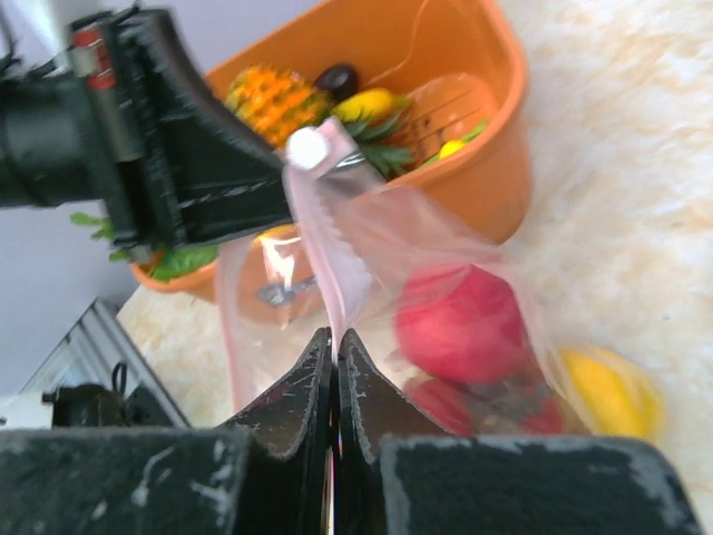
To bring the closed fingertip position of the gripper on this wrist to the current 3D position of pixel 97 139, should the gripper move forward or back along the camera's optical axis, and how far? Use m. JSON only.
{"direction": "forward", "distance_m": 0.038}

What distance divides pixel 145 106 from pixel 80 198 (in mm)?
54

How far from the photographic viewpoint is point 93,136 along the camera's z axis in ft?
0.61

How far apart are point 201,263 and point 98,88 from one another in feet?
0.83

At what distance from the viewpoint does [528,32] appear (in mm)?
578

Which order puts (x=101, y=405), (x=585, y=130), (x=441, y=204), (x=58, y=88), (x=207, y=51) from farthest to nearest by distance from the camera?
(x=207, y=51)
(x=585, y=130)
(x=101, y=405)
(x=441, y=204)
(x=58, y=88)

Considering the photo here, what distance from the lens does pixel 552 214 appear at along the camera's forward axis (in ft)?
1.51

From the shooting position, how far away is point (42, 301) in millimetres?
691

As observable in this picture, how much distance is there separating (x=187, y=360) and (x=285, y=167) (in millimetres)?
440

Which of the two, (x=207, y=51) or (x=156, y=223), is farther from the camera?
(x=207, y=51)

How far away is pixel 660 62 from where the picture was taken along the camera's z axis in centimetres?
48.2

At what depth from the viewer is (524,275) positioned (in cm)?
44.7

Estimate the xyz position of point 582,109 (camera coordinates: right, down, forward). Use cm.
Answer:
(23.3, -16.2, 49.8)

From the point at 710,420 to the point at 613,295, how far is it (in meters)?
0.11

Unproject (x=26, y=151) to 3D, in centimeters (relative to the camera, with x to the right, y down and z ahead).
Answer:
(-13.4, -4.7, 19.2)

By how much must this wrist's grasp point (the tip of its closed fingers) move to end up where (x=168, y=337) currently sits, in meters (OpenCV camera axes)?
(-0.243, 0.071, 0.483)

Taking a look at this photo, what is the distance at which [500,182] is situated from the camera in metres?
0.38

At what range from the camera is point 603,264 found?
41.9 centimetres

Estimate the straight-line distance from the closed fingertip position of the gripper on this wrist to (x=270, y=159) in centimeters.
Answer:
11.2

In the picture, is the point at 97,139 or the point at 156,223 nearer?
the point at 97,139

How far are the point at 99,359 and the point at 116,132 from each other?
582mm

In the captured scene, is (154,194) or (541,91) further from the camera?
(541,91)

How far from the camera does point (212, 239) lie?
0.23 m

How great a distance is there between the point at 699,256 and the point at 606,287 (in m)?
0.07

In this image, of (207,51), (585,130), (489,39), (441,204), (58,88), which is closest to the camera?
(58,88)

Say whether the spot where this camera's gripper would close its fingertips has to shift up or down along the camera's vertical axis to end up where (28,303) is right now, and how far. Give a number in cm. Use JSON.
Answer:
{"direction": "down", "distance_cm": 3.1}

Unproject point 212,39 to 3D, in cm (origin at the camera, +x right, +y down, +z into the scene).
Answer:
(-20.7, -32.6, 68.5)
